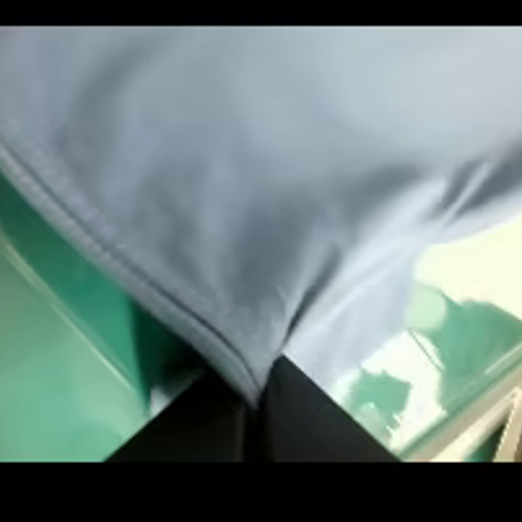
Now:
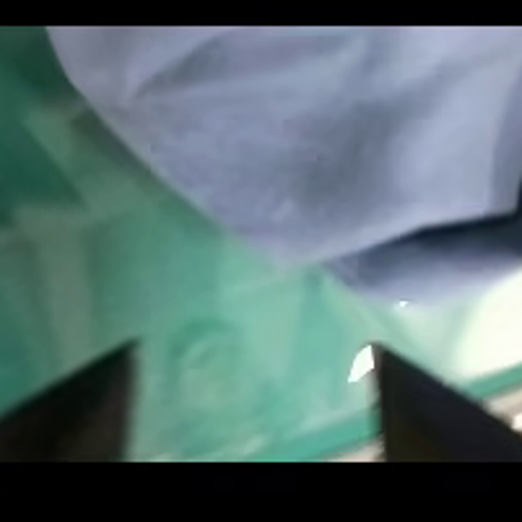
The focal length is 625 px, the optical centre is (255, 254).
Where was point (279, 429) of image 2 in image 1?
out of view
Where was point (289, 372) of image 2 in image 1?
out of view
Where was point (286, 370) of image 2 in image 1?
out of view
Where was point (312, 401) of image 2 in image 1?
out of view
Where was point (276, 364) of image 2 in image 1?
out of view
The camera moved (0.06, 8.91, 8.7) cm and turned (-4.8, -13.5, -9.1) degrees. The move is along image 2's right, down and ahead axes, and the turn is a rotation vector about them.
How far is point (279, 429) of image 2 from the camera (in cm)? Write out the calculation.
Match in image 1: out of view, so can't triangulate
Depth by eye ≈ 30.5 cm
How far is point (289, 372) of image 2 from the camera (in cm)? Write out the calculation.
Match in image 1: out of view, so can't triangulate
Depth by eye ≈ 28.2 cm
